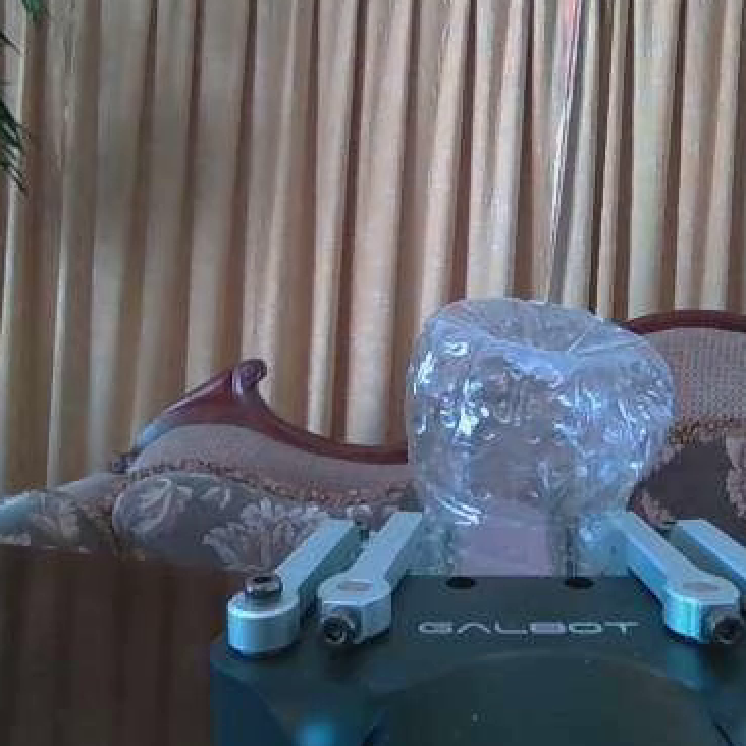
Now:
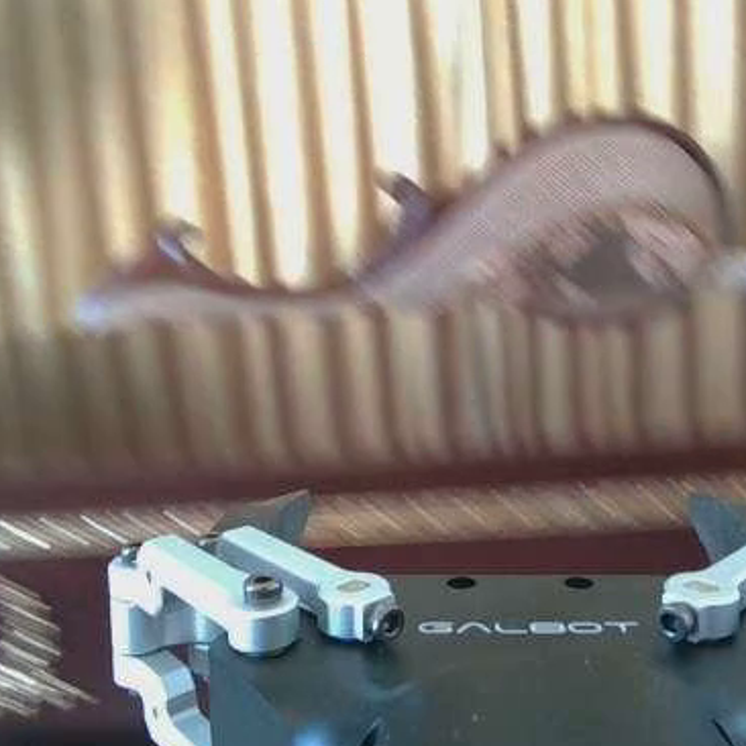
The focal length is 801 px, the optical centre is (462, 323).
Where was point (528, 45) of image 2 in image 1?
[636, 221]
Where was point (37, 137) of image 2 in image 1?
[138, 248]
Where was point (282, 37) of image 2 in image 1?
[388, 184]
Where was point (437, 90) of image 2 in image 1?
[535, 255]
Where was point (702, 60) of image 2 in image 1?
out of view
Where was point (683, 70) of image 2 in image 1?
out of view
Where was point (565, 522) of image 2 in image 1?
out of view
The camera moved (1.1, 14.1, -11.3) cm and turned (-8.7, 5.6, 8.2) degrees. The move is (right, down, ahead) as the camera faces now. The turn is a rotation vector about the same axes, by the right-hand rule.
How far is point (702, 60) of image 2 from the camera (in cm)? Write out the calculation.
Match in image 1: out of view, so can't triangulate
Estimated depth ≈ 245.0 cm
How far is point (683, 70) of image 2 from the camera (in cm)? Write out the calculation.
Match in image 1: out of view, so can't triangulate
Estimated depth ≈ 246.0 cm
